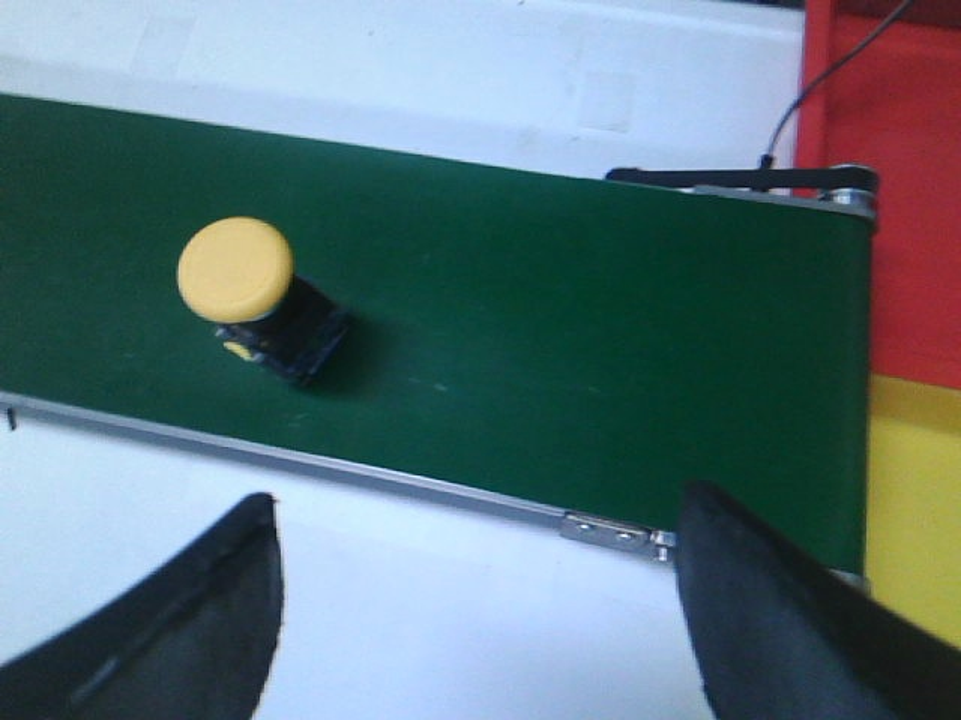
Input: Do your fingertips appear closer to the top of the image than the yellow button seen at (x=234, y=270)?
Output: no
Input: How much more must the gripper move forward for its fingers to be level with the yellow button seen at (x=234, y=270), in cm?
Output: ~13.5 cm
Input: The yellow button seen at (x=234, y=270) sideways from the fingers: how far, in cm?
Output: left by 8.2 cm
